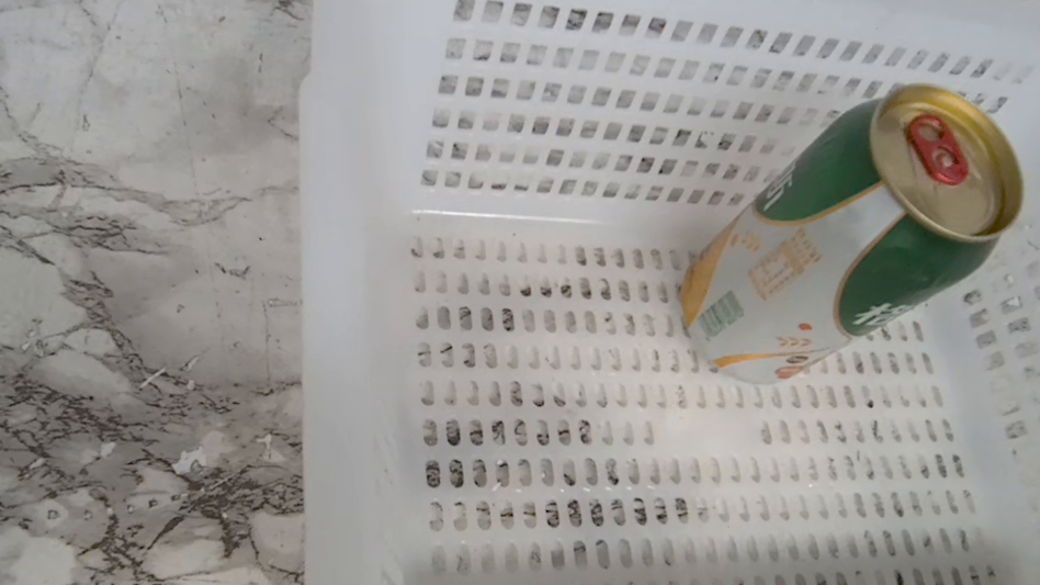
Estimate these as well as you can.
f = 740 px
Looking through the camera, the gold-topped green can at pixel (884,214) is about 23 centimeters away.
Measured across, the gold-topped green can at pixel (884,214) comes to 6 centimeters.
